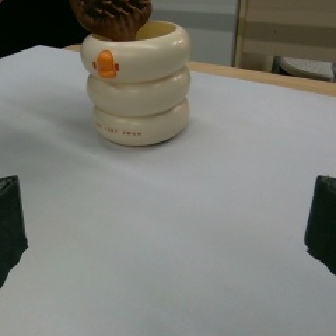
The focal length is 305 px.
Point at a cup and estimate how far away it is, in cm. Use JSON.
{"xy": [139, 84], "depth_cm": 26.3}
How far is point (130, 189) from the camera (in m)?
0.25
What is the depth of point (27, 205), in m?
0.25
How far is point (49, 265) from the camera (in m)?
0.20
